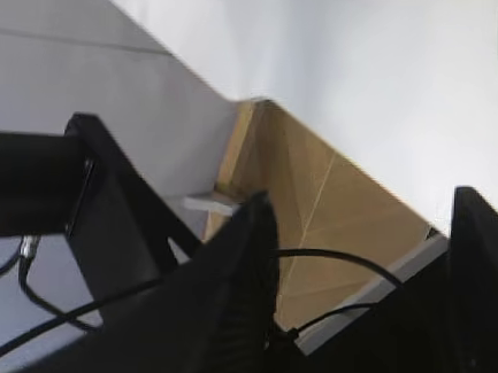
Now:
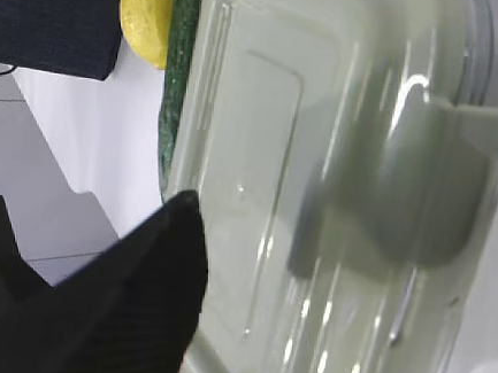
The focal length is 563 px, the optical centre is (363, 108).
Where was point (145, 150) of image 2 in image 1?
[369, 47]
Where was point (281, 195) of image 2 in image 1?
out of view
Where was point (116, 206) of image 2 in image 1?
[315, 106]
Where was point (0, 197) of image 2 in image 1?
[94, 117]
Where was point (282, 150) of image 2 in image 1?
out of view
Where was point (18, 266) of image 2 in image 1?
[136, 182]
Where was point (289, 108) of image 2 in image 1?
out of view
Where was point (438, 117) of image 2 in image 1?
out of view
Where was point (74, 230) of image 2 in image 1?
hidden
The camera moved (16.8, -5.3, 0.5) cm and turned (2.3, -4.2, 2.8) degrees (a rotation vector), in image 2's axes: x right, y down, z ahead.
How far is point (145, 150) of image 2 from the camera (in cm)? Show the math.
Same point in image 1: (369, 47)
Lens distortion: small
Without the rotation = (369, 47) rotated by (-2.3, 4.2, -2.8) degrees = (408, 68)
Parallax in x = 408 - 145 = 263 px
Pixels from centre = 408 - 363 = 45 px
Depth = (focal length * move right - pixels from centre * move ahead) / parallax = (563 * 16.8 - 45 * 0.5) / 263 = (9458.4 - 22.5) / 263 = 9435.9 / 263 = 35.9 cm
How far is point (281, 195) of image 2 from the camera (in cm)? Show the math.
Same point in image 1: out of view, so can't triangulate
Estimated depth ≈ 13.1 cm
